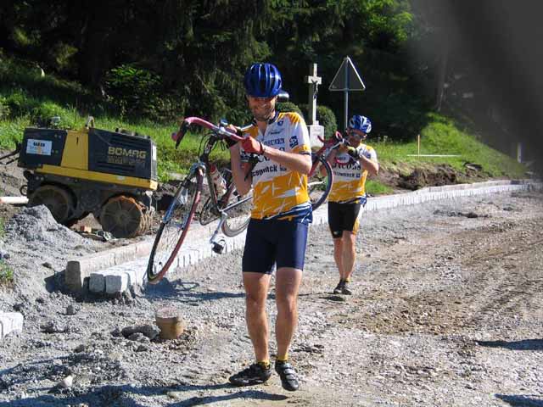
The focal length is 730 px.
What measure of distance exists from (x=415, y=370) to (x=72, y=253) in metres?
4.16

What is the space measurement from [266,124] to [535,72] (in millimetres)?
36827

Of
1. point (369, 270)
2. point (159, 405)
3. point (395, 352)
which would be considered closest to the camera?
point (159, 405)

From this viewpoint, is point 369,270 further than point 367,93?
No

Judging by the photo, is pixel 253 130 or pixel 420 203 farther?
pixel 420 203

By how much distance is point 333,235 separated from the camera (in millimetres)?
7758

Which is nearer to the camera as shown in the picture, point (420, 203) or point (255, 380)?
point (255, 380)

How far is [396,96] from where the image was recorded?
3512 centimetres

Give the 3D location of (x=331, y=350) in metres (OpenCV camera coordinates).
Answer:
(0.45, 1.10, 5.43)

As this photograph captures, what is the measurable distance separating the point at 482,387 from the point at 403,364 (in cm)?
62

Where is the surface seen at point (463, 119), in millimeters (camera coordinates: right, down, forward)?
(9415, -4094, 35625)

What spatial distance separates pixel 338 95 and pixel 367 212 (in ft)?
62.2

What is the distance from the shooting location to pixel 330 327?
611cm

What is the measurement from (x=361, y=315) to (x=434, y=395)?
211cm

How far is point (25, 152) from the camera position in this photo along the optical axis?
31.4 feet

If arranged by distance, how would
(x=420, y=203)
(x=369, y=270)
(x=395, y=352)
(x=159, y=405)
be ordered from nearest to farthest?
(x=159, y=405) < (x=395, y=352) < (x=369, y=270) < (x=420, y=203)

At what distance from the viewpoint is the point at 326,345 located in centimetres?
555

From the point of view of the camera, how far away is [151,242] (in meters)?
8.27

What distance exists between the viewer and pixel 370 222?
1270cm

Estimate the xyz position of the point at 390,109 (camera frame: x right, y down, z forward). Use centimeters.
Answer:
(544, -427, 3316)

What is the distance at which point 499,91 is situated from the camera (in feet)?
123

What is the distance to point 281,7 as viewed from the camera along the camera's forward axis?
2150 centimetres

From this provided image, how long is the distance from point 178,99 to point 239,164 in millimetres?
14900
